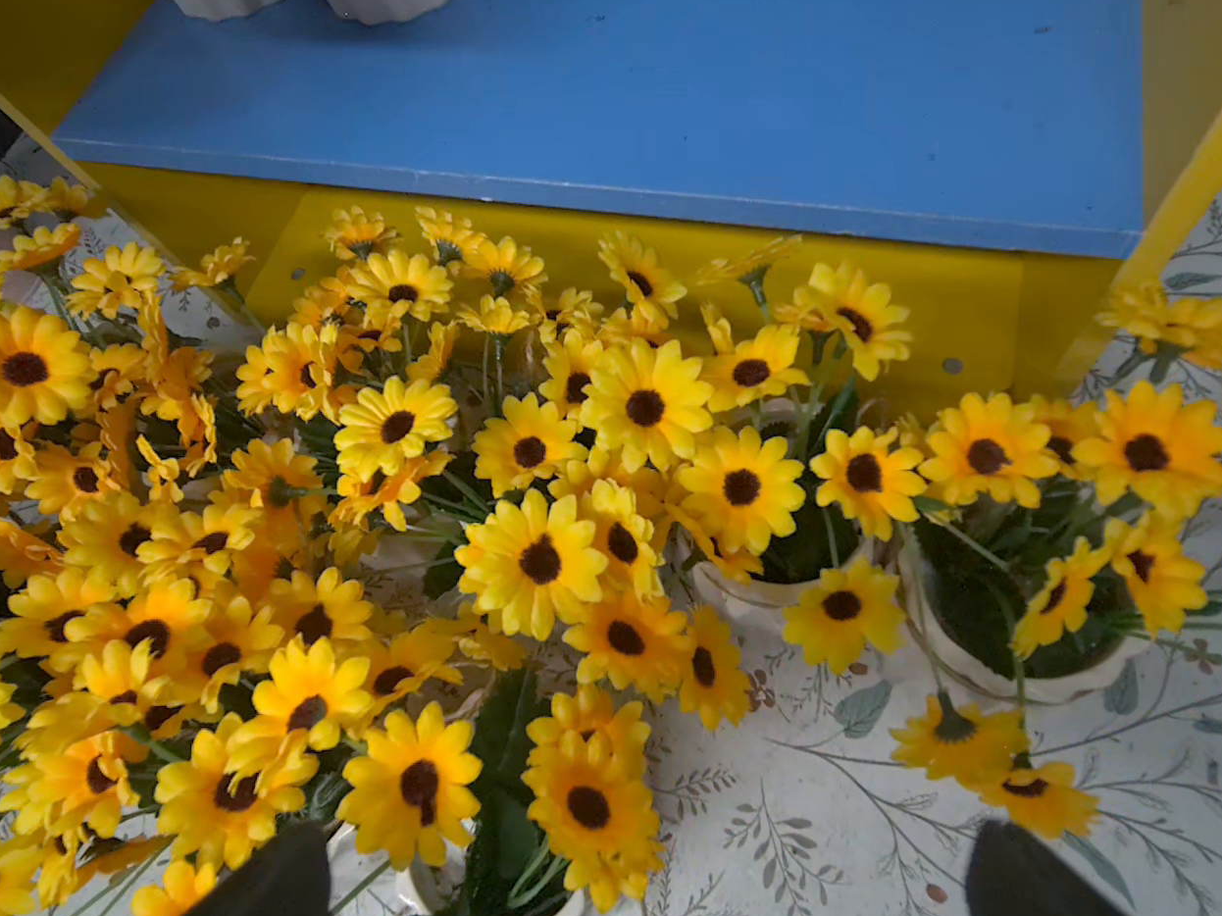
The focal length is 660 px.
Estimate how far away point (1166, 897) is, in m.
0.260
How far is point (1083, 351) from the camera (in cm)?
26.5
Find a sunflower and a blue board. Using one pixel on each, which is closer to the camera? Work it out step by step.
Sunflower: at (847, 610), depth ≈ 20.6 cm
Blue board: at (840, 71), depth ≈ 26.5 cm
Compare the depths: 20.6 < 26.5
Closer: sunflower
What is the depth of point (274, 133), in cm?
30.7
